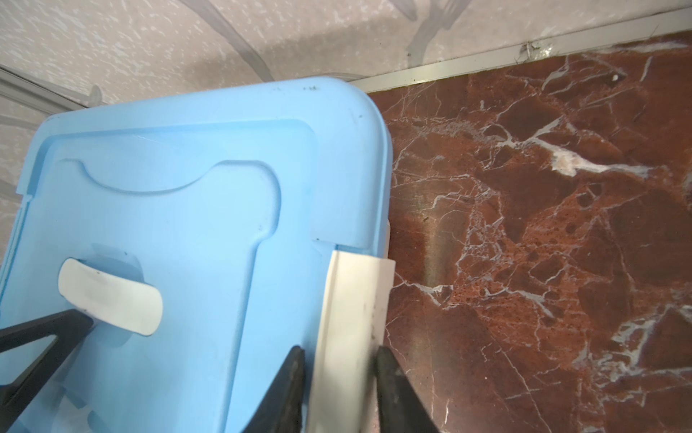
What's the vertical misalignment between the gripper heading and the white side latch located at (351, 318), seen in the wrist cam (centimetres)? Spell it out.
up by two centimetres
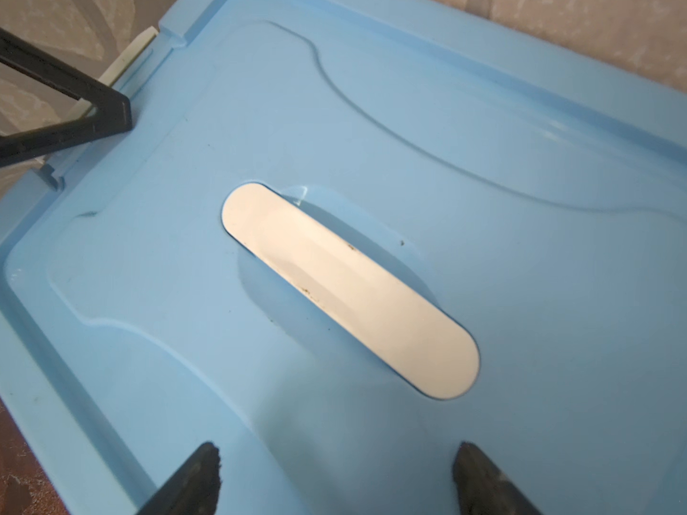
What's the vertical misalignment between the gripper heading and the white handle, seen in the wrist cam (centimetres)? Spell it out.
up by three centimetres
